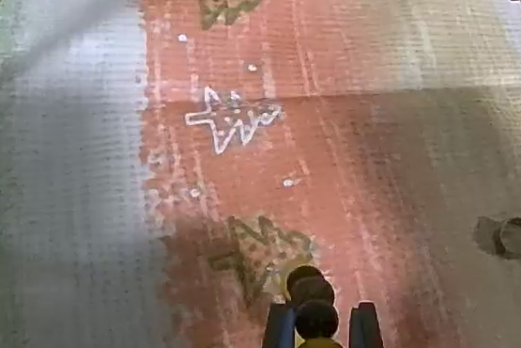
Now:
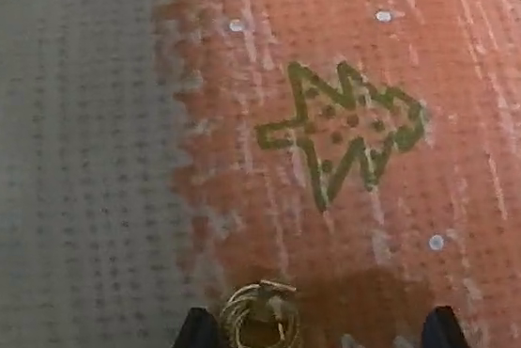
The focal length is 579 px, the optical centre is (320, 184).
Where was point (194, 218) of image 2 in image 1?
[172, 313]
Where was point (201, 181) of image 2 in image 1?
[176, 291]
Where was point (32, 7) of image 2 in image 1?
[63, 180]
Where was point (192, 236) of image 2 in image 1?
[171, 324]
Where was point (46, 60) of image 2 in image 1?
[75, 216]
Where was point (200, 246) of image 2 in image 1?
[176, 330]
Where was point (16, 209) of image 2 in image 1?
[62, 309]
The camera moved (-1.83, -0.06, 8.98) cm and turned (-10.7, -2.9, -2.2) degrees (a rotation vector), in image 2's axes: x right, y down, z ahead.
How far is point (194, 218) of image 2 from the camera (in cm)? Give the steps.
In image 1: (172, 313)
Lens distortion: too large to triangulate
Depth: about 13.1 cm
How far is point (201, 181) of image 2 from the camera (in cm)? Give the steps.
In image 1: (176, 291)
Lens distortion: too large to triangulate
Depth: about 13.3 cm
